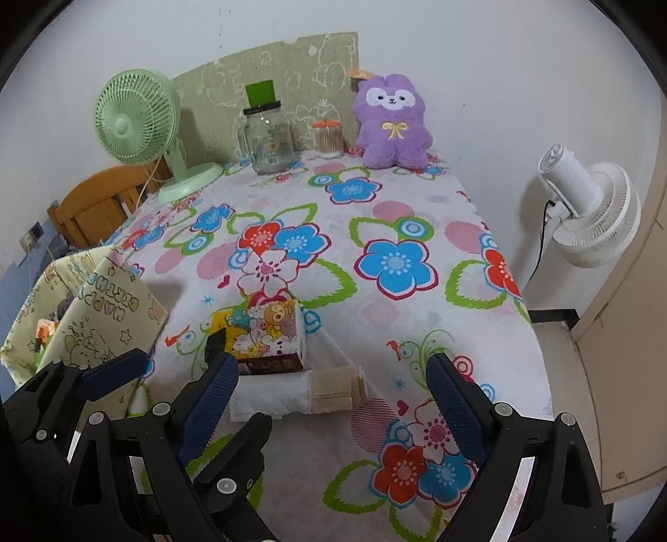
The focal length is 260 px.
(1) For this photo, is the flowered tablecloth @ [417, 200] or the folded beige wad @ [334, 390] closer to the camera? Use a full sentence.
Solution: In the depth comparison of the flowered tablecloth @ [417, 200] and the folded beige wad @ [334, 390], the closer one is the folded beige wad.
(2) For this photo, is the spot at [397, 465] or the purple plush @ [391, 121] closer to the camera? Use a full sentence.
Solution: In the depth comparison of the spot at [397, 465] and the purple plush @ [391, 121], the closer one is the spot at [397, 465].
(3) For this photo, is the spot at [347, 245] or the spot at [411, 95] closer to the camera? Use a full sentence.
Solution: In the depth comparison of the spot at [347, 245] and the spot at [411, 95], the closer one is the spot at [347, 245].
(4) For this photo, is the spot at [514, 113] or the spot at [245, 298] closer to the camera? Use a full sentence.
Solution: In the depth comparison of the spot at [514, 113] and the spot at [245, 298], the closer one is the spot at [245, 298].
(5) For this photo, is the spot at [518, 186] or the spot at [480, 93] closer to the camera? Use a full sentence.
Solution: In the depth comparison of the spot at [518, 186] and the spot at [480, 93], the closer one is the spot at [480, 93].
(6) Distance between the purple plush @ [391, 121] and the flowered tablecloth @ [417, 200] please
Give it in centimeters. Round it. Use a full sentence.
Solution: The 3D distance between the purple plush @ [391, 121] and the flowered tablecloth @ [417, 200] comes to 17cm.
